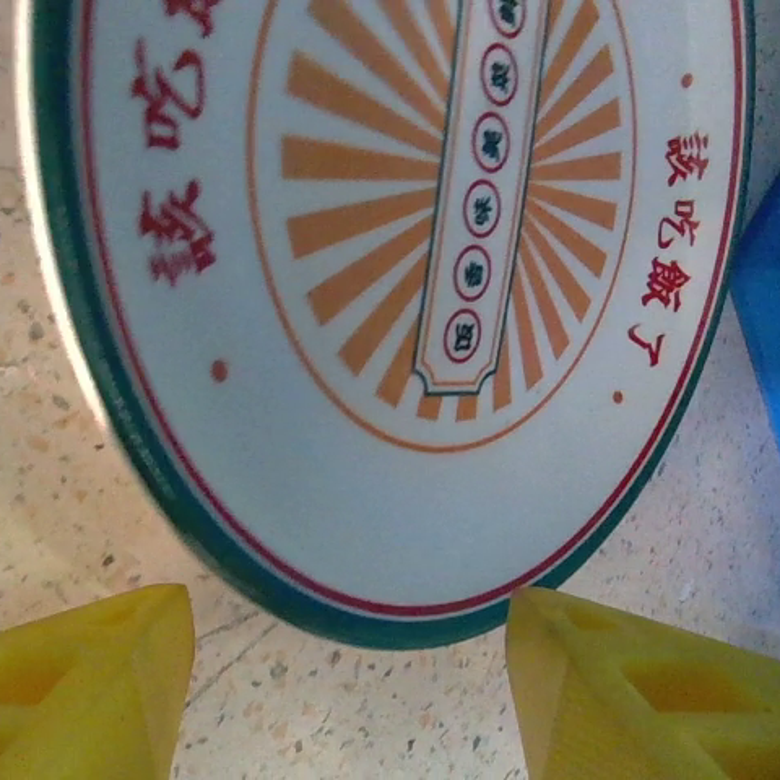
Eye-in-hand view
Looking at the image, how far left or right of the fingertips is the sunburst plate at pixel (437, 246) (millimeters)?
right by 16 millimetres
Distance from the jaw tips to the sunburst plate at pixel (437, 246) along the approach axis?
A. 53 millimetres
B. 77 millimetres
A.
Determine, in the wrist camera frame, whether the TCP must shift up or down to point straight at the sunburst plate at pixel (437, 246).
A. up
B. down
A.
